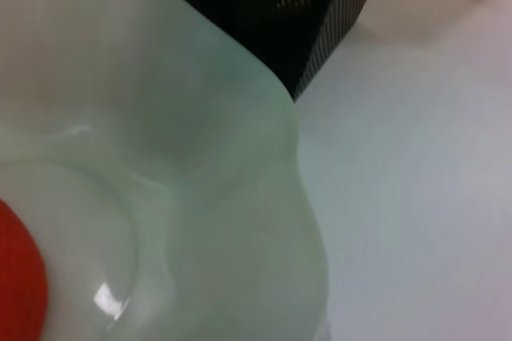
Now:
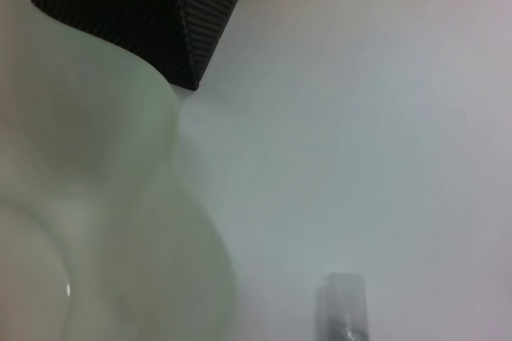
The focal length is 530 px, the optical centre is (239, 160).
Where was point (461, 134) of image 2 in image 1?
out of view
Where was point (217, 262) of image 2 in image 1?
[306, 266]
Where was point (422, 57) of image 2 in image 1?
[497, 134]
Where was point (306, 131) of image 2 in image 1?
[382, 174]
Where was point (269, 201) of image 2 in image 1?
[337, 230]
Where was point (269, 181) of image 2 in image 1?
[340, 212]
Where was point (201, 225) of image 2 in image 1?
[295, 229]
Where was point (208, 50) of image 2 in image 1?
[308, 80]
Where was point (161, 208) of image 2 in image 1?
[257, 206]
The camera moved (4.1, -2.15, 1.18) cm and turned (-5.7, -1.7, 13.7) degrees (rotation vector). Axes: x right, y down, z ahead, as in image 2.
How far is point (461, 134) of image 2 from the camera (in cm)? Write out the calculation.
Match in image 1: out of view, so can't triangulate
Depth ~ 22.9 cm
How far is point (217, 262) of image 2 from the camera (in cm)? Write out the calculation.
Match in image 1: (306, 266)
Lens distortion: small
Corrected for the turn = (306, 266) rotated by (5.7, 1.7, -13.7) degrees = (338, 192)
Parallax in x = 338 - 217 = 121 px
Pixels from centre = 338 - 239 = 99 px
Depth = (focal length * move right - pixels from centre * move ahead) / parallax = (530 * 4.1 - 99 * 1.18) / 121 = (2173 - 116.82) / 121 = 2056.18 / 121 = 17.0 cm
